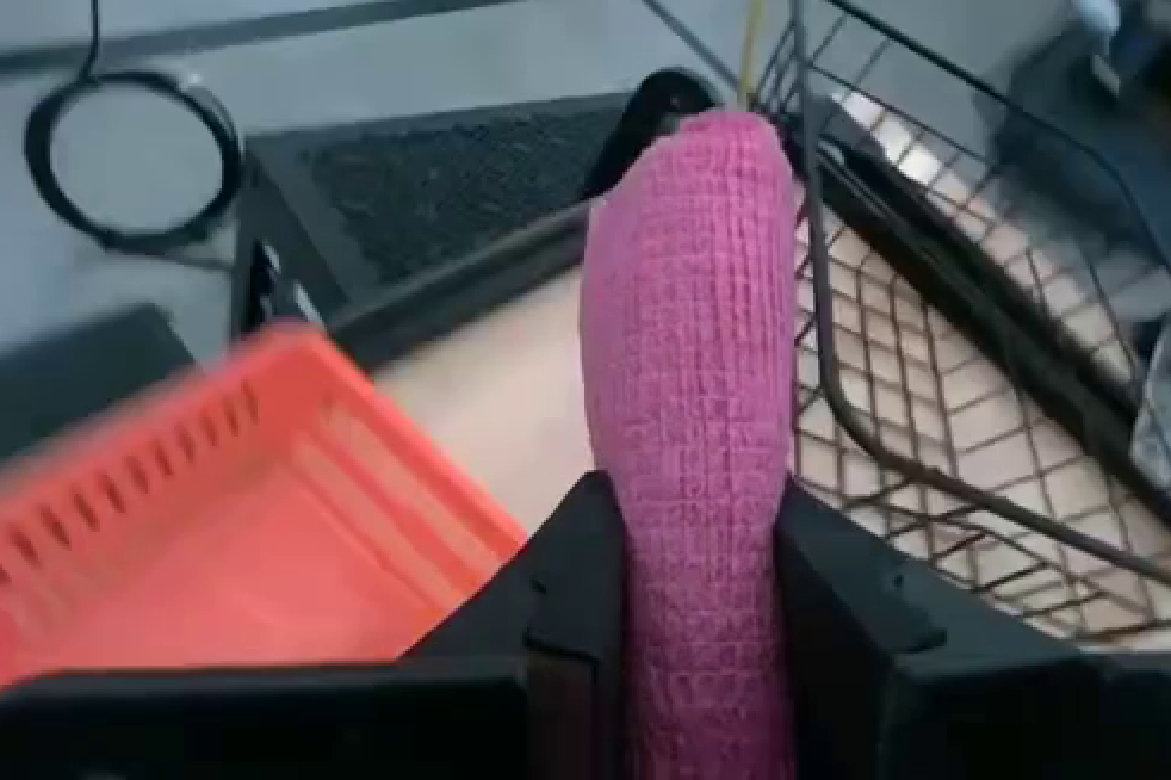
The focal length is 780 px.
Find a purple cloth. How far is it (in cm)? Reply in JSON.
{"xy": [690, 234], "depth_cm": 8.9}
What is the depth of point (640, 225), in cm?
9.2
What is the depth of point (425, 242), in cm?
68.5
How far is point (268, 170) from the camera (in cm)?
66.1
